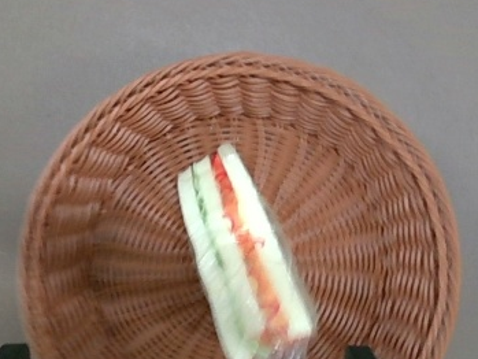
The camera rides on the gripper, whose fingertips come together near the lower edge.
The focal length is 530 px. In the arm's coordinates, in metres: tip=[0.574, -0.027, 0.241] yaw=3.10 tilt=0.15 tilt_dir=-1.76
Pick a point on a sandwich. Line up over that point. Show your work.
Sandwich: at (237, 258)
Spot straight below the gripper: (204, 267)
Error right in the picture ≈ 0.021 m
Error up in the picture ≈ 0.007 m
Picture right, in the arm's axes = (cos(yaw), sin(yaw)) = (cos(3.10), sin(3.10)) = (-0.999, 0.042)
Picture up, in the arm's axes = (-sin(yaw), cos(yaw)) = (-0.042, -0.999)
Move = error right × picture right + error up × picture up = 0.021 × (-0.999, 0.042) + 0.007 × (-0.042, -0.999) = (-0.021, -0.006) m
New position = tip + move = (0.574, -0.027) + (-0.021, -0.006) = (0.553, -0.033) m
Length of the move = √((-0.021)² + (-0.006)²) = 0.022 m
Lined up before the move (within 0.02 m)? 0.022 ≥ 0.02, so no
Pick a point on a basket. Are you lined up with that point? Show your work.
Basket: at (97, 300)
Spot straight below the gripper: (204, 267)
Error right in the picture ≈ -0.081 m
Error up in the picture ≈ -0.036 m
Picture right, in the arm's axes = (cos(yaw), sin(yaw)) = (cos(3.10), sin(3.10)) = (-0.999, 0.042)
Picture up, in the arm's axes = (-sin(yaw), cos(yaw)) = (-0.042, -0.999)
Move = error right × picture right + error up × picture up = -0.081 × (-0.999, 0.042) + (-0.036) × (-0.042, -0.999) = (0.082, 0.033) m
New position = tip + move = (0.574, -0.027) + (0.082, 0.033) = (0.656, 0.006) m
Length of the move = √(0.082² + 0.033²) = 0.088 m
Lined up (within 0.02 m)? 0.088 ≥ 0.02, so no
